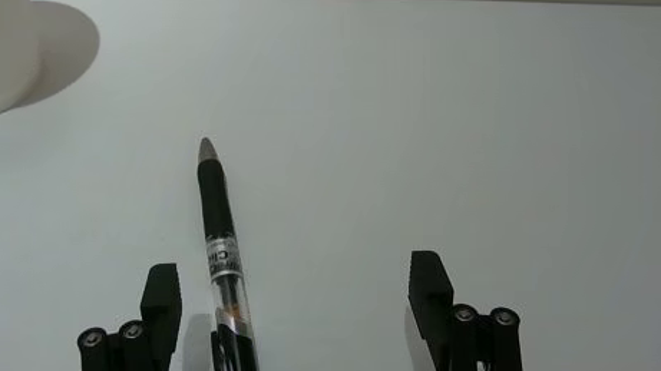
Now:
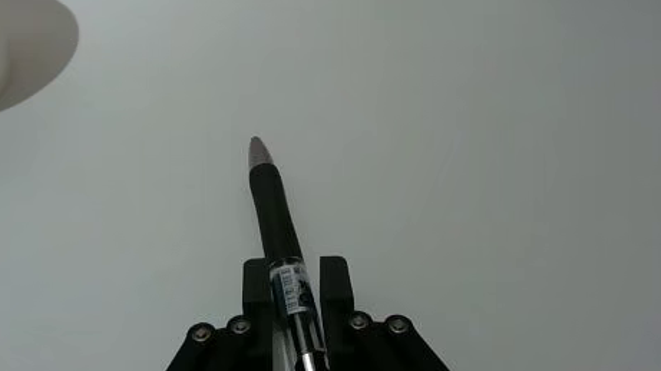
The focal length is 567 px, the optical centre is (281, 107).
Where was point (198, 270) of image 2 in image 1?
[190, 239]
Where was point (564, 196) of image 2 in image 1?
[495, 196]
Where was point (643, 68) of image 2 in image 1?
[576, 93]
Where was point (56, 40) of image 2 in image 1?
[80, 46]
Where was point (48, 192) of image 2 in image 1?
[69, 171]
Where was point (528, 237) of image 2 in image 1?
[462, 226]
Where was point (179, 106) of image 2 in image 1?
[182, 106]
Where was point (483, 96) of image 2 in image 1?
[438, 110]
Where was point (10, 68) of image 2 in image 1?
[41, 67]
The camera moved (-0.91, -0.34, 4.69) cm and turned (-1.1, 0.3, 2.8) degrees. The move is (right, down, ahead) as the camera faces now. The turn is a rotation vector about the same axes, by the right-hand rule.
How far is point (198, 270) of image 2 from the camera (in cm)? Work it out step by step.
Match in image 1: (190, 239)
Lens distortion: small
With the camera's turn undone = (190, 239) rotated by (1.1, -0.3, -2.8) degrees = (194, 232)
Parallax in y = 232 − 270 = -38 px
Pixels from centre = 232 − 107 = 125 px
Depth = (focal length × move down − pixels from centre × move ahead) / parallax = (567 × (-0.34) − 125 × 4.69) / (-38) = (-192.78 − 586.25) / (-38) = -779.03 / (-38) = 20.5 cm
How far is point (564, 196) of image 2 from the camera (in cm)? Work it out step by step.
Match in image 1: (495, 196)
Lens distortion: small
With the camera's turn undone = (495, 196) rotated by (1.1, -0.3, -2.8) degrees = (495, 174)
Parallax in x = 495 − 564 = -69 px
Pixels from centre = 495 − 281 = 214 px
Depth = (focal length × move right − pixels from centre × move ahead) / parallax = (567 × (-0.91) − 214 × 4.69) / (-69) = (-515.97 − 1003.66) / (-69) = -1519.63 / (-69) = 22.0 cm
